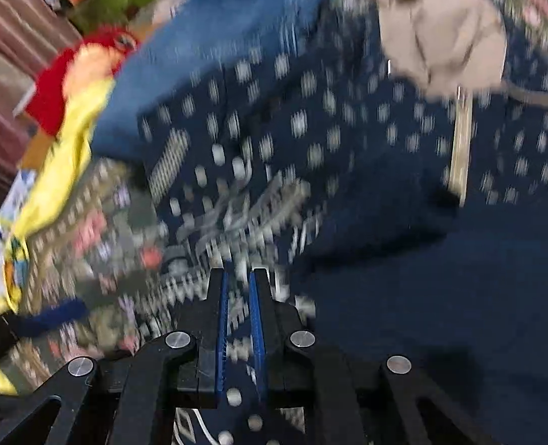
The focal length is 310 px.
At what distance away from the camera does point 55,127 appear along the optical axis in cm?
48.4

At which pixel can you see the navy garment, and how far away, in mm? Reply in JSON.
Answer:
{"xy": [343, 152], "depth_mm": 198}

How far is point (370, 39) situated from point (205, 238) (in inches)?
9.81

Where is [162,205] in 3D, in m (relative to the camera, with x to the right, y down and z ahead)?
(-0.084, -0.012, 0.226)

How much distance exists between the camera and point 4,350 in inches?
5.41

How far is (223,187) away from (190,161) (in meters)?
0.030

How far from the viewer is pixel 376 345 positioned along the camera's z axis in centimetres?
14.5

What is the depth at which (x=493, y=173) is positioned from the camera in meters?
0.182

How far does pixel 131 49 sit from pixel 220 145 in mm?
529

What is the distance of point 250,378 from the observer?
0.519 feet

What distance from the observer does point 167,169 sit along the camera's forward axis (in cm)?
21.6

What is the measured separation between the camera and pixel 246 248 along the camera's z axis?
0.660 ft

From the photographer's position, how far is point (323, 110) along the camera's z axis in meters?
0.196

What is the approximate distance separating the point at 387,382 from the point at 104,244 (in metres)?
0.303

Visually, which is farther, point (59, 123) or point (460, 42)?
point (59, 123)

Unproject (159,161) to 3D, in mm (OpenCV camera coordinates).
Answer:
(-85, -45, 218)

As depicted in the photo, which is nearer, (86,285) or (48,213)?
(86,285)

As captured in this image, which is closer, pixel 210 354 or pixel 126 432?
pixel 126 432
